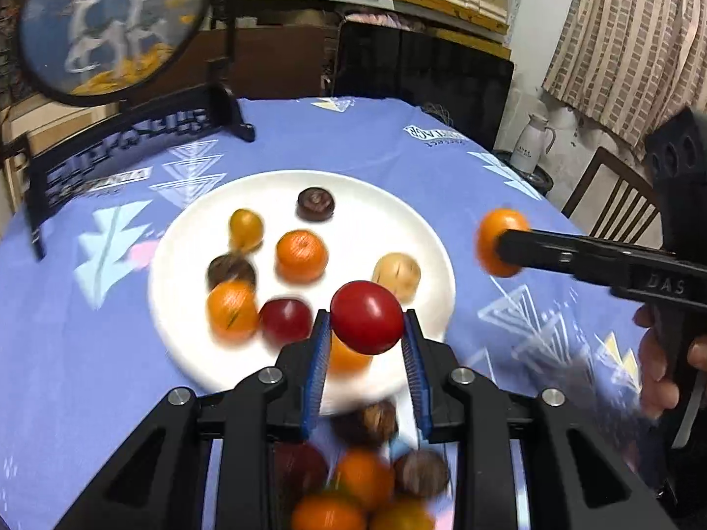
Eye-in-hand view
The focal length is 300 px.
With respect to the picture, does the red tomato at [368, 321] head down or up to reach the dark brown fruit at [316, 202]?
up
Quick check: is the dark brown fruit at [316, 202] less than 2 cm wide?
no
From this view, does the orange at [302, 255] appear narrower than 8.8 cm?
yes
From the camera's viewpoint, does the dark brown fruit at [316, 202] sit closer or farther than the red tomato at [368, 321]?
farther
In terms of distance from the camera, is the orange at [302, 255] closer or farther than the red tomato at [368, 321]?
farther
